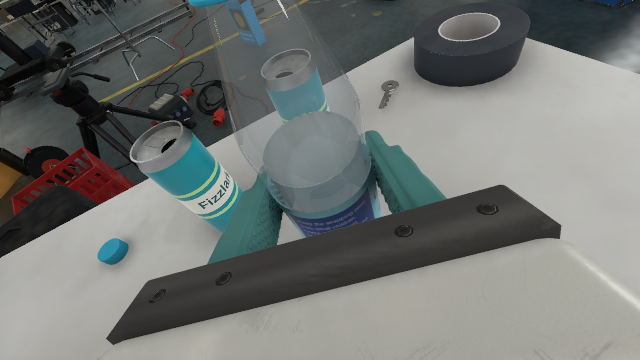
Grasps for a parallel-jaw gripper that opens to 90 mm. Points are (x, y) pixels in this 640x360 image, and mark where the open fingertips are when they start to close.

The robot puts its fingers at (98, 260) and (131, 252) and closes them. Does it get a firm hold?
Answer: Yes

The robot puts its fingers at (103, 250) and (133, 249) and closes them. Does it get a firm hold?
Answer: Yes

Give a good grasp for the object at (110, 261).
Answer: [[101, 272], [130, 235]]

